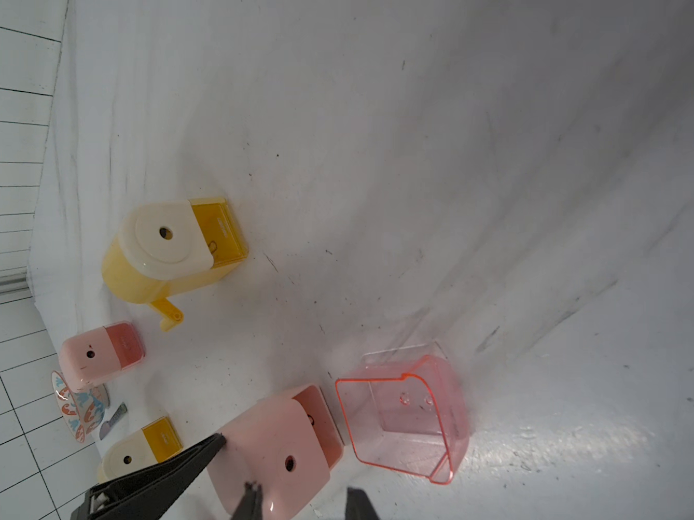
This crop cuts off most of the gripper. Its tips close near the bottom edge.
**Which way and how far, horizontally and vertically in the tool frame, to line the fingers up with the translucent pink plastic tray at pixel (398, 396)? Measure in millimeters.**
To line the gripper up with the translucent pink plastic tray at pixel (398, 396) in its own frame, it should move 56 millimetres right and 52 millimetres down.

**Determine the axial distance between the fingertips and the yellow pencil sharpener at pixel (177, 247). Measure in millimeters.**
The forward offset of the yellow pencil sharpener at pixel (177, 247) from the gripper's fingertips along the gripper's axis is 154 millimetres.

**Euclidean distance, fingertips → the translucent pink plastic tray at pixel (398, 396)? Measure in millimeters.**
The straight-line distance between the gripper tips and the translucent pink plastic tray at pixel (398, 396) is 132 millimetres.

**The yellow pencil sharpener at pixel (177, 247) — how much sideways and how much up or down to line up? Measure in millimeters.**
The lateral and vertical move bringing the gripper in line with the yellow pencil sharpener at pixel (177, 247) is 83 millimetres left and 22 millimetres up.

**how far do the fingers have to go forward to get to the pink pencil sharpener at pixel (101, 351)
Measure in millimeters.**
The forward offset of the pink pencil sharpener at pixel (101, 351) from the gripper's fingertips along the gripper's axis is 285 millimetres.

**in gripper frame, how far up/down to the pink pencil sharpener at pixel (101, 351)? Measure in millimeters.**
The gripper's vertical error to the pink pencil sharpener at pixel (101, 351), expressed in its own frame, is 135 millimetres down.

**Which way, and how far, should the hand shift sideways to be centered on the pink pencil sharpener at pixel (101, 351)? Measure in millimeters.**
Measured sideways from the fingers, the position of the pink pencil sharpener at pixel (101, 351) is 243 millimetres left.

